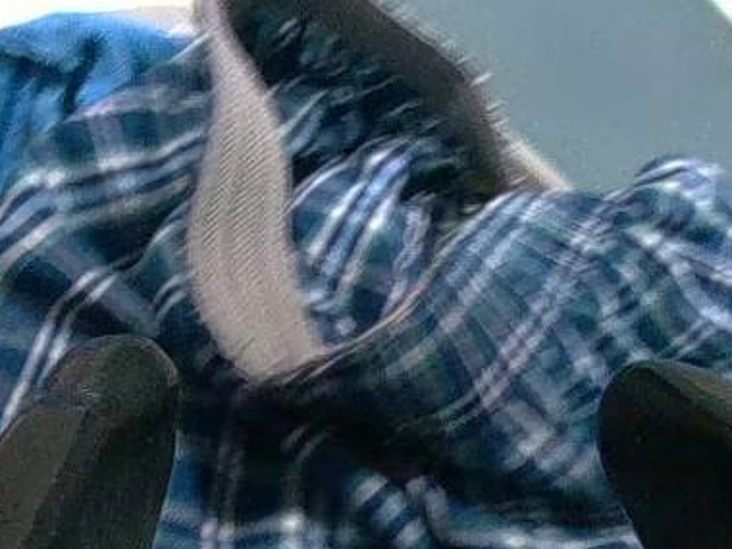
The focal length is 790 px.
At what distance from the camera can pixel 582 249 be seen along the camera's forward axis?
7.52 inches

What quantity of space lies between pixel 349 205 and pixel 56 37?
0.247ft

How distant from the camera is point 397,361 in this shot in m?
0.142

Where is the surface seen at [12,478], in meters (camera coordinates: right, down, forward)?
(-0.030, 0.017, 0.065)

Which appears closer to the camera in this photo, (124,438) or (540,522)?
(124,438)

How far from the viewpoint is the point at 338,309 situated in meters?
0.167

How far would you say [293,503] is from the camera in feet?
0.452

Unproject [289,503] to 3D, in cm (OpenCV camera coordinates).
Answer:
(-1.4, 4.1, 13.8)

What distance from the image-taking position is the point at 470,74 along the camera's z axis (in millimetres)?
207

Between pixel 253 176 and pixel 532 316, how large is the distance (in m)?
0.065

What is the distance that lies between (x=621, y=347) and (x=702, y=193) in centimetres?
5.2

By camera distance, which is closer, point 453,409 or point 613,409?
point 613,409

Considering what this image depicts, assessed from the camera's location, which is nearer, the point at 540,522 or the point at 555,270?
the point at 540,522

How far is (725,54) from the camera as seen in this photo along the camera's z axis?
311 mm

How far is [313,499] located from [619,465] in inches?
2.27

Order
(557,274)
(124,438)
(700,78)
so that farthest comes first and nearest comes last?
(700,78) → (557,274) → (124,438)

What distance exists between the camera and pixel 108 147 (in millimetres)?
162

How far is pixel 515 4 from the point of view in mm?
313

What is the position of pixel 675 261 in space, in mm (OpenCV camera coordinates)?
(75, -3, 193)

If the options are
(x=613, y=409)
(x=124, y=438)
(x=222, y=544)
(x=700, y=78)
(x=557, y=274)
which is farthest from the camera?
(x=700, y=78)

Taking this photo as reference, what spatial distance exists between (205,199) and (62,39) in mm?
51

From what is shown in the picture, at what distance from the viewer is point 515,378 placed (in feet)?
0.492
